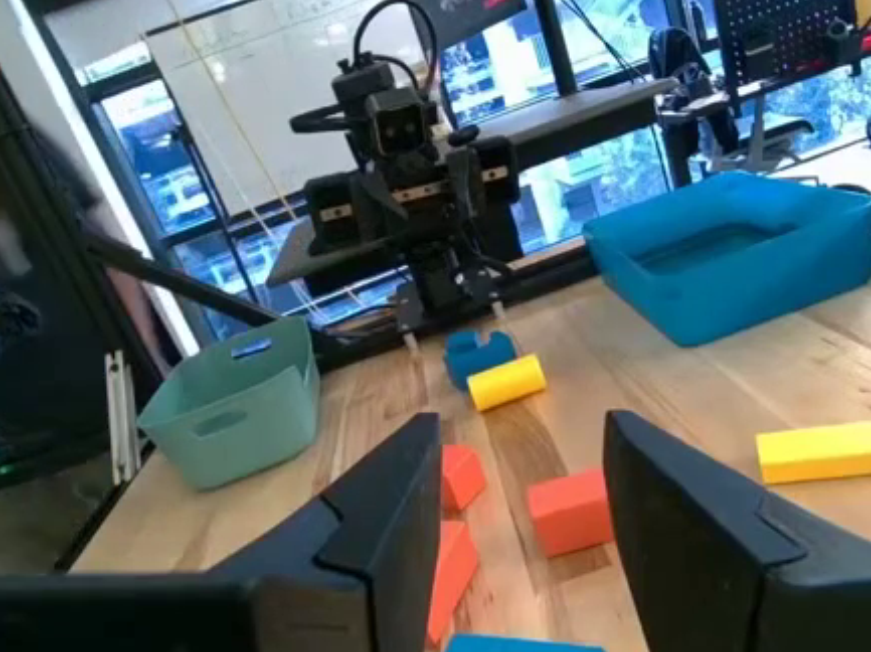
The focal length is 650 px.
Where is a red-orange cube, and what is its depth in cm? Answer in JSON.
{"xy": [566, 498], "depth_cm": 35.7}
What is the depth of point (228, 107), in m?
3.04
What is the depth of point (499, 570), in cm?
36.6
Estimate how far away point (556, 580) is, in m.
0.34
